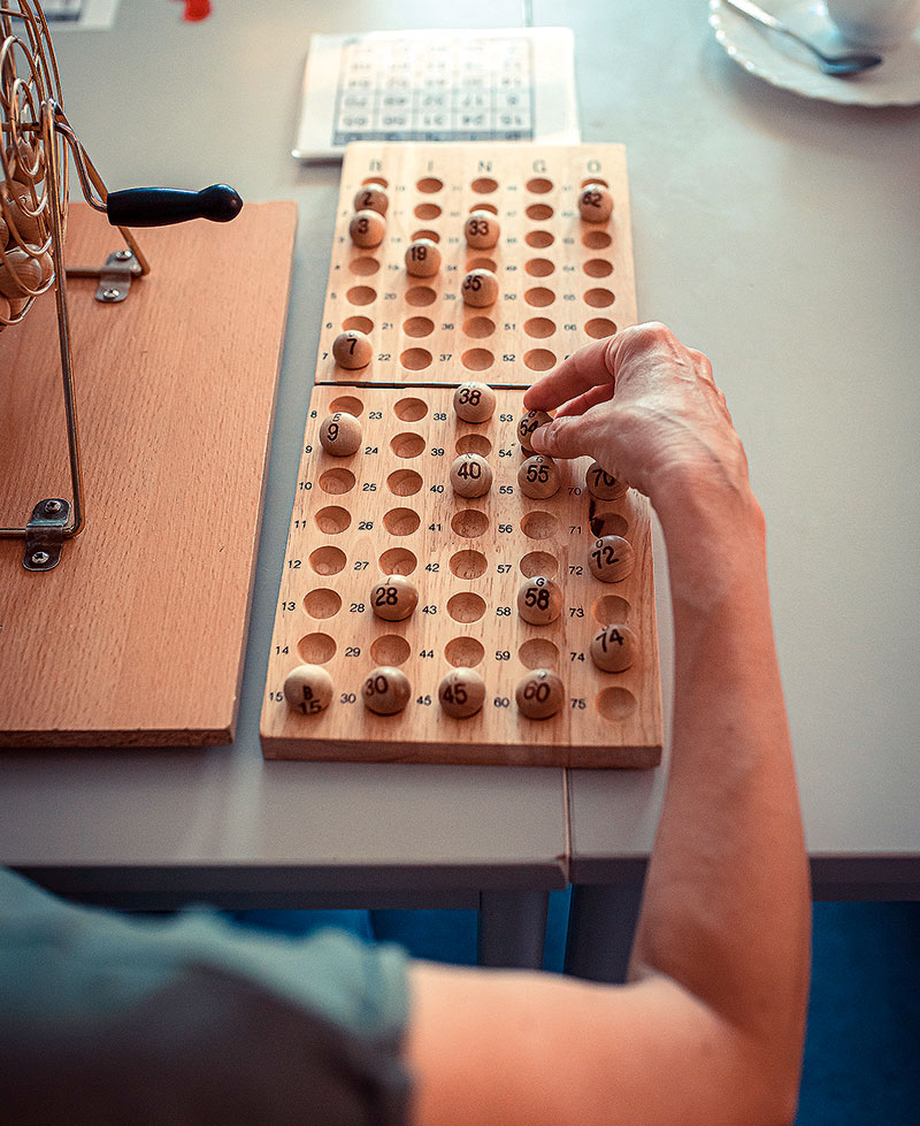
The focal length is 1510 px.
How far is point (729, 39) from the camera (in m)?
1.09
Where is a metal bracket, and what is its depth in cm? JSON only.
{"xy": [46, 534], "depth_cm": 79.3}
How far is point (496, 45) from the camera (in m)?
1.11
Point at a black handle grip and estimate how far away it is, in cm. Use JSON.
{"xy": [171, 206], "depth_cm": 80.9}
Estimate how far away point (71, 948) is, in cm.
53.8
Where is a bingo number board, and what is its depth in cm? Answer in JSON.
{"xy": [454, 479], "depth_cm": 80.5}
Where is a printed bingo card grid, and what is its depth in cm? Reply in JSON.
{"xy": [438, 87], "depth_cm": 106.9}
